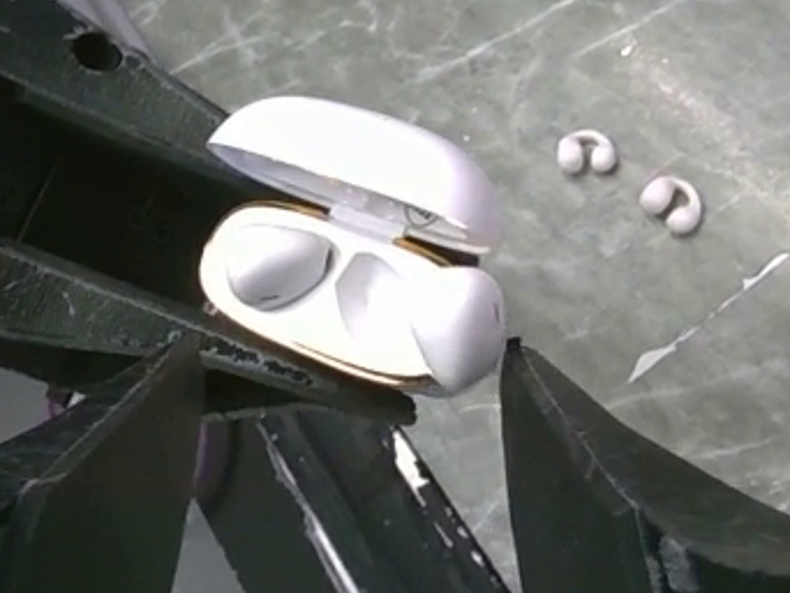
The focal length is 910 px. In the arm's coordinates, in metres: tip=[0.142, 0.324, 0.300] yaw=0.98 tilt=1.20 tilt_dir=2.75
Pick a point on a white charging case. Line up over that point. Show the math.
White charging case: at (379, 185)
Spot straight below the gripper: (354, 365)
Offset right in the picture: about 0.014 m
Offset up in the picture: about 0.024 m
Picture right, in the arm's axes = (cos(yaw), sin(yaw)) = (cos(0.98), sin(0.98)) = (0.557, 0.830)
Picture up, in the arm's axes = (-sin(yaw), cos(yaw)) = (-0.830, 0.557)
Move = offset right * picture right + offset up * picture up = 0.014 * (0.557, 0.830) + 0.024 * (-0.830, 0.557) = (-0.012, 0.025) m
Goal = tip + move = (0.142, 0.324) + (-0.012, 0.025) = (0.130, 0.349) m
Length of the move = sqrt((-0.012)^2 + 0.025^2) = 0.028 m
Already lined up (within 0.02 m)? 0.028 >= 0.02, so no
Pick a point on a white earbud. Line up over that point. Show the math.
White earbud: at (664, 188)
Spot straight below the gripper: (354, 365)
Offset right in the picture: about 0.005 m
Offset up in the picture: about 0.117 m
Picture right, in the arm's axes = (cos(yaw), sin(yaw)) = (cos(0.98), sin(0.98)) = (0.557, 0.830)
Picture up, in the arm's axes = (-sin(yaw), cos(yaw)) = (-0.830, 0.557)
Move = offset right * picture right + offset up * picture up = 0.005 * (0.557, 0.830) + 0.117 * (-0.830, 0.557) = (-0.094, 0.069) m
Goal = tip + move = (0.142, 0.324) + (-0.094, 0.069) = (0.048, 0.393) m
Length of the move = sqrt((-0.094)^2 + 0.069^2) = 0.117 m
Already lined up (within 0.02 m)? 0.117 >= 0.02, so no
